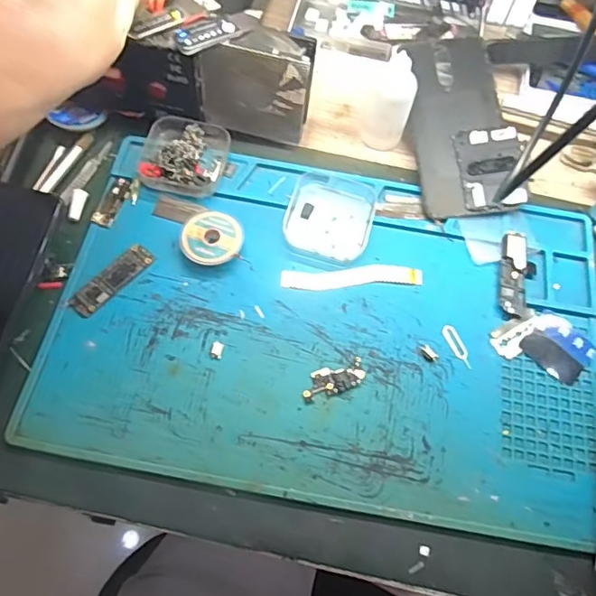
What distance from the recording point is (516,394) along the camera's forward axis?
36.2cm

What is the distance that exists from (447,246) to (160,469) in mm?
258

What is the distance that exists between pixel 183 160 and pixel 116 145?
0.070 m

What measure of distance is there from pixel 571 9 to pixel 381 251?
1.053ft

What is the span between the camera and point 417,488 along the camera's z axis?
0.330 m

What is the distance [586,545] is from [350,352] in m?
0.181

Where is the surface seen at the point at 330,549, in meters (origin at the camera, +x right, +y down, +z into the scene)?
(0.019, 0.148, 0.313)

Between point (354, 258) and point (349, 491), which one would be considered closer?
point (349, 491)

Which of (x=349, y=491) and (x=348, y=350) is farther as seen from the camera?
(x=348, y=350)

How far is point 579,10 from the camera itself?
496 mm

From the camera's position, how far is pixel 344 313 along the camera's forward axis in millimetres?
378

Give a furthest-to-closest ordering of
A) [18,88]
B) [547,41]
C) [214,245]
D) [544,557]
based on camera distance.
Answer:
[547,41], [214,245], [544,557], [18,88]

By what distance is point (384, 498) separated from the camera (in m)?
0.325

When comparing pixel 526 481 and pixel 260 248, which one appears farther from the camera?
pixel 260 248

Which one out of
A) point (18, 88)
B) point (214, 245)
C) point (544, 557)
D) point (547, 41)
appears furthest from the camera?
point (547, 41)

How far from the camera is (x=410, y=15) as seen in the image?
49.9 cm

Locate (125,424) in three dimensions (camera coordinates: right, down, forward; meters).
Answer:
(-0.110, 0.080, 0.337)

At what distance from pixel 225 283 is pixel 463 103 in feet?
0.815

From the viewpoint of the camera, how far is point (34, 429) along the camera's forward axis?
0.332 m

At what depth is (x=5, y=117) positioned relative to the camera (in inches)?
9.76

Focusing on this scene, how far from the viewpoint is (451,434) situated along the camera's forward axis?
0.346 meters

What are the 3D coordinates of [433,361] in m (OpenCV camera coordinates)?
(0.093, 0.044, 0.368)

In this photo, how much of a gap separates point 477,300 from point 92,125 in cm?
33.0
